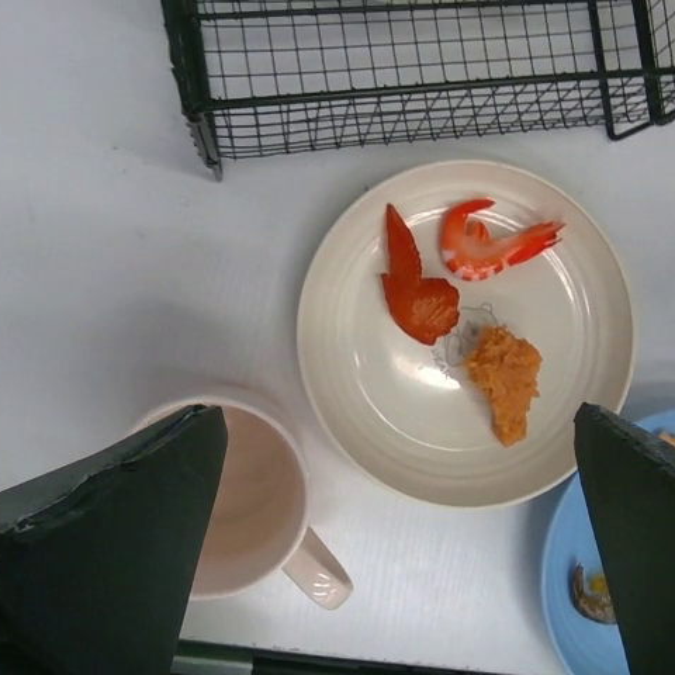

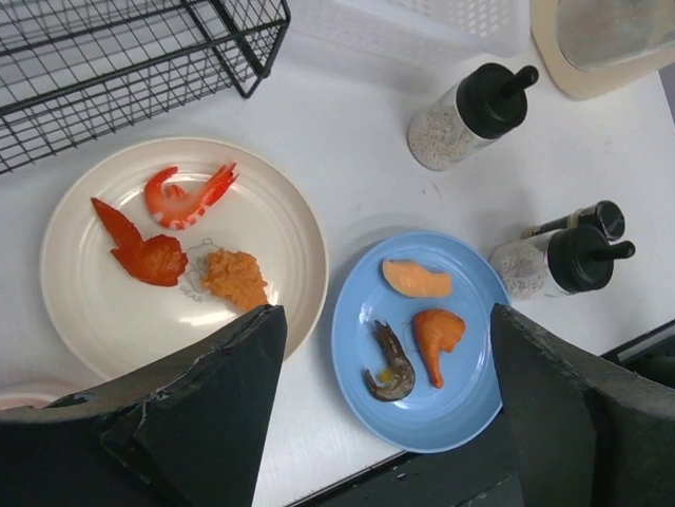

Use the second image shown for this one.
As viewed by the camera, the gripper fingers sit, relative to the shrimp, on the right.
